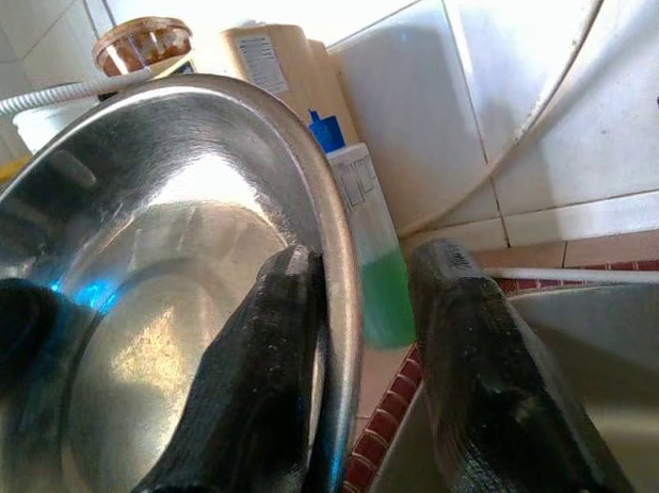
[request] Tell me how far into the scene the point at (428,378) sits, measured from the camera. Use a full sentence.
[reply] The picture puts the point at (428,378) at a depth of 0.078m.
[request] For the log: distance between the point at (31,279) and the bowl @ (149,257)? Use a full sentence.
[reply] Taking depth into account, the point at (31,279) and the bowl @ (149,257) are 0.056m apart.
[request] Straight-line distance, the point at (263,229) to the point at (132,280)? Use a full sentence.
[reply] The Euclidean distance from the point at (263,229) to the point at (132,280) measures 0.065m.
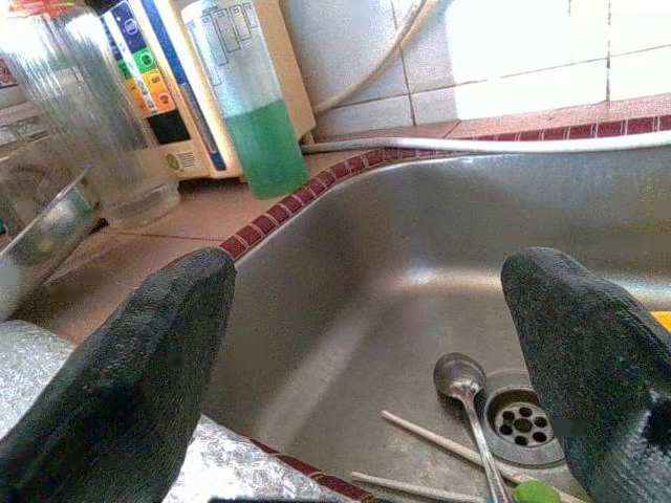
[request] Tell me how far into the scene the spoon @ (461,377) sits, measured from the camera. Tell me briefly.
[reply] The picture puts the spoon @ (461,377) at a depth of 0.341m.
[request] For the log: distance between the spoon @ (461,377) and the point at (25,195)? Use a full sentence.
[reply] Taking depth into account, the spoon @ (461,377) and the point at (25,195) are 0.455m apart.
[request] Straight-line distance, the point at (379,472) to the point at (29,135)? Use a full sentence.
[reply] The Euclidean distance from the point at (379,472) to the point at (29,135) measures 0.453m.
